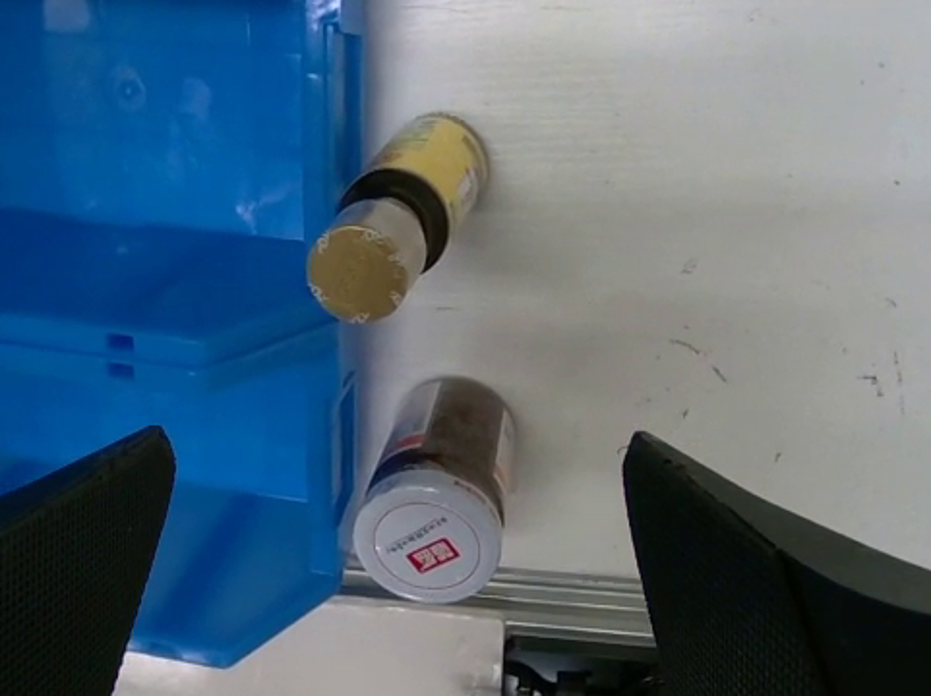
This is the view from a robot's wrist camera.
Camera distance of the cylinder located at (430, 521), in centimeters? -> approx. 30.4 centimeters
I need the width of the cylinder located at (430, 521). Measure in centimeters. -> approx. 5.5 centimeters
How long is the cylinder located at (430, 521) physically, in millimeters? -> approx. 109 millimeters
